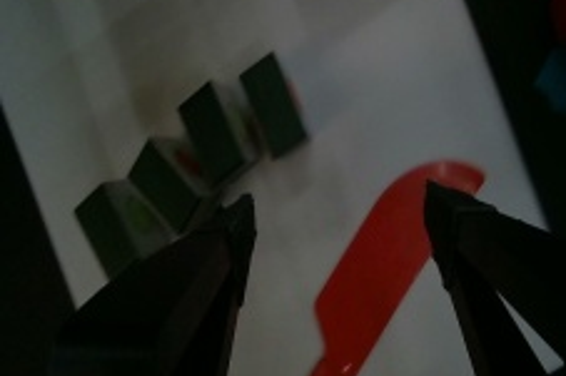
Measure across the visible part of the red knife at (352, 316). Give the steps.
Actual size ≈ 3.9 cm
Endpoints: (320, 296), (381, 334)
Size in the image = sqrt((381 - 320)^2 + (334 - 296)^2) = 72 px
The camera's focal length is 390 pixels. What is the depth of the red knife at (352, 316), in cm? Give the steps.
Distance from the camera = focal length * actual size / size in the image = 390 * 3.9 / 72 = 21.1 cm
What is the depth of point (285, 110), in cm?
19.6
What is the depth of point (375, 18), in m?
0.223
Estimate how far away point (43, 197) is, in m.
0.235
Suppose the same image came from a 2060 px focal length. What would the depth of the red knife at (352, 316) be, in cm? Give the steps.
Distance from the camera = focal length * actual size / size in the image = 2060 * 3.9 / 72 = 111.6 cm
